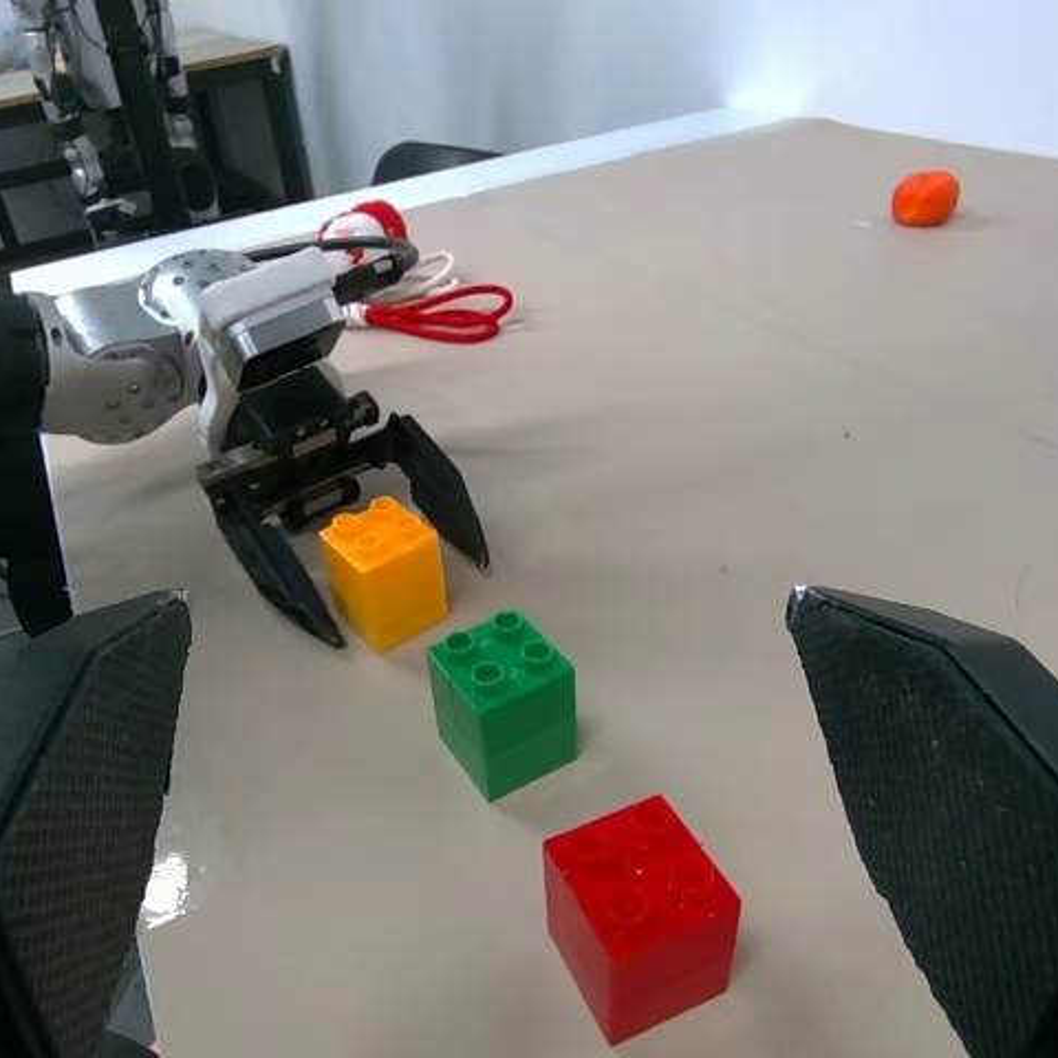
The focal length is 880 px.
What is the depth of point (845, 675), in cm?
8.9
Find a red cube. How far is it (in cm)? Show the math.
Position in the image: (640, 909)
Opposite edges: (596, 819), (691, 1008)
Apparent size = sqrt((691 - 596)^2 + (1008 - 819)^2) = 212 px
Physical size: about 4.6 cm
Depth = focal length * physical size / apparent size = 880 * 4.6 / 212 = 19.1 cm
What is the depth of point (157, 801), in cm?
8.7
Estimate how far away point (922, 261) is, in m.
0.53
